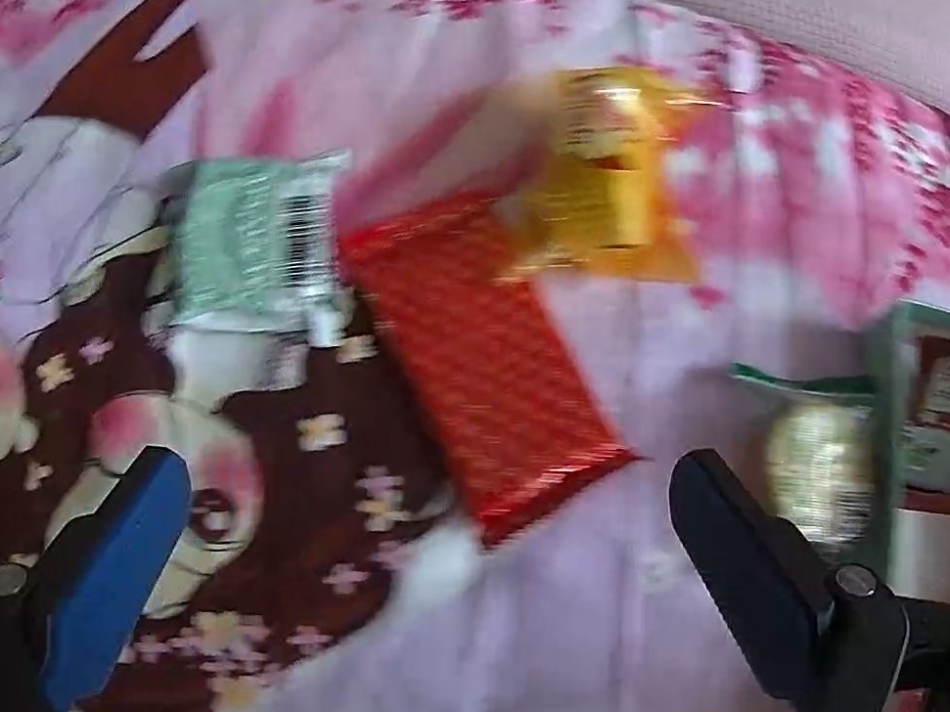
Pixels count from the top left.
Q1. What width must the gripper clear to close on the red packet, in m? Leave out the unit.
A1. 0.051

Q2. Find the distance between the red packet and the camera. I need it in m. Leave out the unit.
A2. 0.194

